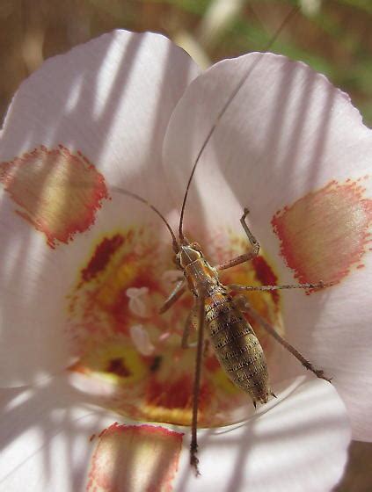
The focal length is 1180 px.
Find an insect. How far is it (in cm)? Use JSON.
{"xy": [223, 307], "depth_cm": 15.6}
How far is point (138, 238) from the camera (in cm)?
16.6
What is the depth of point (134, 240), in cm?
16.5
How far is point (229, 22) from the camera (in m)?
0.207
